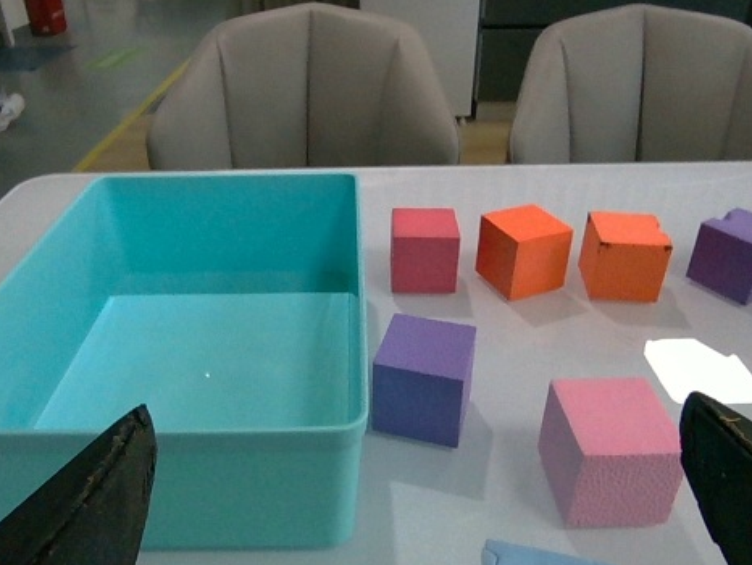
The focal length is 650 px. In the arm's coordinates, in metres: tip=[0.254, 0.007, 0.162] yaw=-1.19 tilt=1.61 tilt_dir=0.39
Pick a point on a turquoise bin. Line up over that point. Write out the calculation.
Turquoise bin: at (247, 488)
Where the gripper would land: below the picture
Offset right in the picture ≈ -0.050 m
Offset up in the picture ≈ 0.154 m
Picture right, in the arm's axes = (cos(yaw), sin(yaw)) = (cos(-1.19), sin(-1.19)) = (0.372, -0.928)
Picture up, in the arm's axes = (-sin(yaw), cos(yaw)) = (0.928, 0.372)
Move = offset right * picture right + offset up * picture up = -0.050 * (0.372, -0.928) + 0.154 * (0.928, 0.372) = (0.124, 0.104) m
Goal = tip + move = (0.254, 0.007) + (0.124, 0.104) = (0.378, 0.111) m
Distance to move = sqrt(0.124^2 + 0.104^2) = 0.162 m
Lined up already (within 0.02 m)? 0.162 >= 0.02, so no
